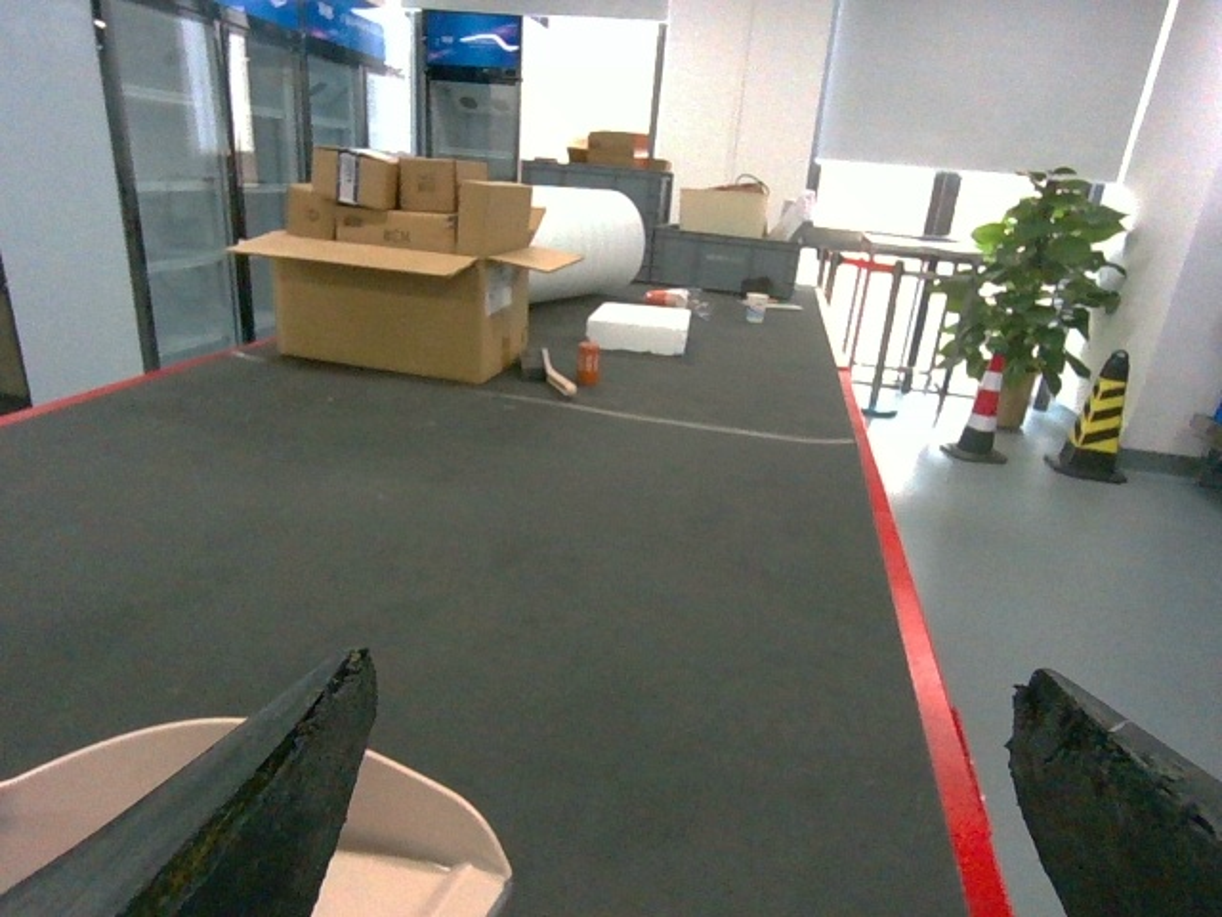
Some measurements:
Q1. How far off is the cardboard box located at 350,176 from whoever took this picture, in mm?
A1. It's roughly 1452 mm from the lens.

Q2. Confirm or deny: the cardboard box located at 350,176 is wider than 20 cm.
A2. Nope

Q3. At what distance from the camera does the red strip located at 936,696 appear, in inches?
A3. The depth is 27.4 in.

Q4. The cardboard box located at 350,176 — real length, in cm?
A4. 16.3 cm end to end.

